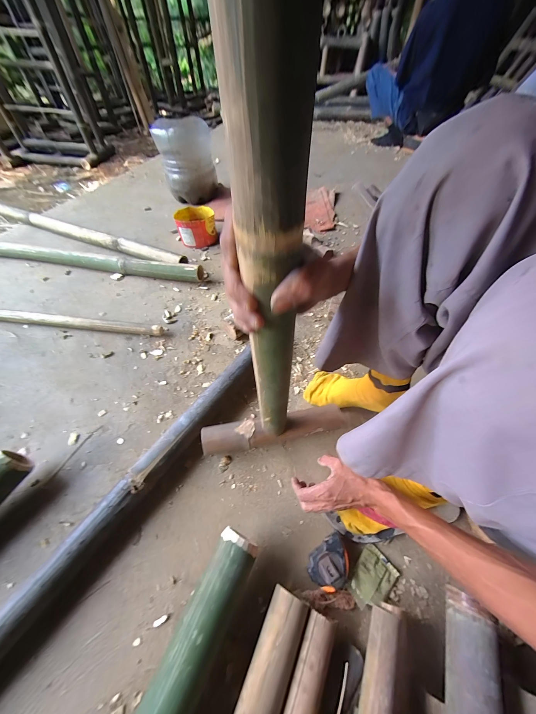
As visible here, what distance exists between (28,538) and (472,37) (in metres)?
2.289

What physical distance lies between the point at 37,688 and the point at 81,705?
6.4cm

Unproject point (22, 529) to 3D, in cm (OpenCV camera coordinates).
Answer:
(-42.4, 29.8, 42.3)

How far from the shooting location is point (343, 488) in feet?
1.211

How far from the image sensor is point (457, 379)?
0.127 metres

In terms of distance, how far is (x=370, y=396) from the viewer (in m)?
0.476

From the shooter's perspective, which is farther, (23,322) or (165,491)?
(23,322)

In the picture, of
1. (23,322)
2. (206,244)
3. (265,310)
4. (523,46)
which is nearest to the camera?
(265,310)

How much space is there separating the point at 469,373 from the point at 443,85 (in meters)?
1.835

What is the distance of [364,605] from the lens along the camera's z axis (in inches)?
14.69

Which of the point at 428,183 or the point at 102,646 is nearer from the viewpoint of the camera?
the point at 428,183

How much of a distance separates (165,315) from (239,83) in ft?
2.254

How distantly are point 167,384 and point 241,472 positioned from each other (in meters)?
0.279

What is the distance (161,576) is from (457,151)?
0.609m

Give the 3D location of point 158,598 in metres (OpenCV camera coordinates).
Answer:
(-0.169, 0.372, 0.377)

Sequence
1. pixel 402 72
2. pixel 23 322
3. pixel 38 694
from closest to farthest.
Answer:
1. pixel 38 694
2. pixel 23 322
3. pixel 402 72

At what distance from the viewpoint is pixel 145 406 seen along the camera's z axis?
56.5cm

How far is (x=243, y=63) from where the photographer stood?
0.335 feet

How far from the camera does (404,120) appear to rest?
4.326ft

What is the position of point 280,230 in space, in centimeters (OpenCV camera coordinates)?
(0.8, -8.0, 15.5)

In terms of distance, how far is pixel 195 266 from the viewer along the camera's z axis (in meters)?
0.770

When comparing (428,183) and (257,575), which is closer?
(428,183)

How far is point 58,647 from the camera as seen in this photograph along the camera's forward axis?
34.3 cm
